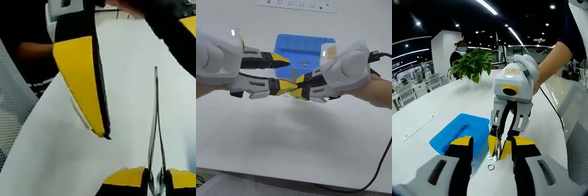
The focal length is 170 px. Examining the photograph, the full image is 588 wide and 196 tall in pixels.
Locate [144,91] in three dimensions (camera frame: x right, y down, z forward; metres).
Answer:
(0.074, -0.010, 0.263)

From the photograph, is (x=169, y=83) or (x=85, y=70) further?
(x=169, y=83)

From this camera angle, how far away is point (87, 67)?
0.242ft

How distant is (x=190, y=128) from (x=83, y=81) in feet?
0.578

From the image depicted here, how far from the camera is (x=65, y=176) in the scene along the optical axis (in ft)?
0.575

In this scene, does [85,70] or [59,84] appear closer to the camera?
[85,70]

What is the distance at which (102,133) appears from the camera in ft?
0.246

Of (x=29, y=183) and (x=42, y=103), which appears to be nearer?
(x=29, y=183)

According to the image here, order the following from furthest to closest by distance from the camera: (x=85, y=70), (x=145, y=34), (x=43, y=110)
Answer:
(x=145, y=34)
(x=43, y=110)
(x=85, y=70)

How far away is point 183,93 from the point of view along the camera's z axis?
243 mm

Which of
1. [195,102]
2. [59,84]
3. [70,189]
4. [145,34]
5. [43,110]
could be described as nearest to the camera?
[70,189]

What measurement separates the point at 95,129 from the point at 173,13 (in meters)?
0.078

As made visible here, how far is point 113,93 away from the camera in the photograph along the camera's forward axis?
0.890 feet

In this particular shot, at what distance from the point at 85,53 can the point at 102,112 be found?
28 mm

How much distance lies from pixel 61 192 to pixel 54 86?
19.9 cm

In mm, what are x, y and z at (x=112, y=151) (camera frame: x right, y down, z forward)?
(14, 62, 190)

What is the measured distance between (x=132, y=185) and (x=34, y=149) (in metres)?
0.166

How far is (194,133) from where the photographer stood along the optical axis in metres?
0.183

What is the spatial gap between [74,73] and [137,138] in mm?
148

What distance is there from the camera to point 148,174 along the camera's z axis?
0.340ft

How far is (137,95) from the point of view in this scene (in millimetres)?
259

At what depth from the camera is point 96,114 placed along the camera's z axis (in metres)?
0.073

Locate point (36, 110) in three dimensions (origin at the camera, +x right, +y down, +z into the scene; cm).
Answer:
(-10.5, 2.0, 27.1)
